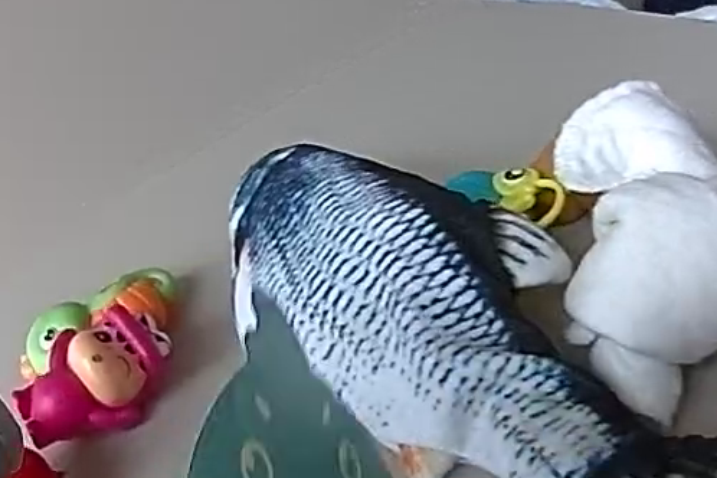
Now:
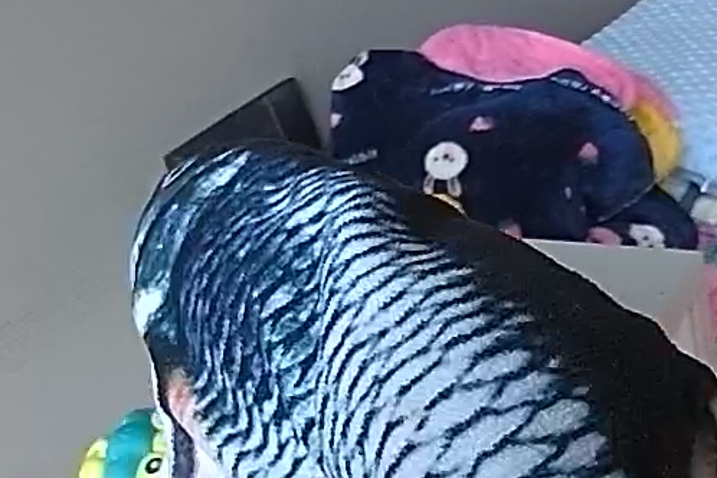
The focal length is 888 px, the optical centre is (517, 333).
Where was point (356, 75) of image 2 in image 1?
out of view
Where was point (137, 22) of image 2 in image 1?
out of view
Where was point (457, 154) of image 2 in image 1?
out of view
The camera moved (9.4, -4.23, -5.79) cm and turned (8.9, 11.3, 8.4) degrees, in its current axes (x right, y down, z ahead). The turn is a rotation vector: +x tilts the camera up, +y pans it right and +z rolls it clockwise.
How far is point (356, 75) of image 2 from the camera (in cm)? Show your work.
Same point in image 1: out of view, so can't triangulate
Depth ≈ 79.4 cm
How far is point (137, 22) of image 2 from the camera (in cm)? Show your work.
Same point in image 1: out of view, so can't triangulate
Depth ≈ 67.5 cm
